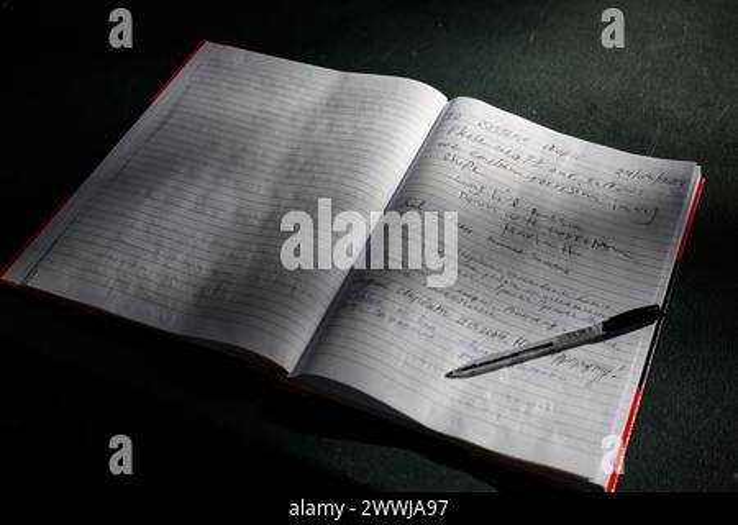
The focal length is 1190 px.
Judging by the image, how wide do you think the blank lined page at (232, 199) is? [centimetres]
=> roughly 18.8 centimetres
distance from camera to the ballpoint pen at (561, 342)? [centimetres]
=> roughly 70.5 centimetres
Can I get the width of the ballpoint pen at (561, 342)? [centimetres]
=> roughly 0.9 centimetres
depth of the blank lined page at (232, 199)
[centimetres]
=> roughly 79.6 centimetres
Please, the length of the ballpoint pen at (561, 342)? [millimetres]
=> roughly 133 millimetres
